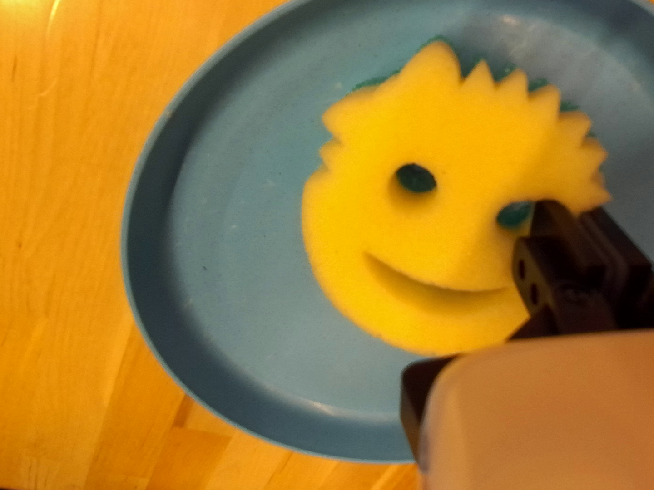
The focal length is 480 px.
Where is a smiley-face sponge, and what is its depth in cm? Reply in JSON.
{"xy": [454, 149], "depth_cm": 14.6}
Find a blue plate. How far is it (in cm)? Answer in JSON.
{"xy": [275, 363], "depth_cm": 24.9}
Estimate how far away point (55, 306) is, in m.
0.219
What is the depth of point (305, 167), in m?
0.189
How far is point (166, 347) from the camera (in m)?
0.211
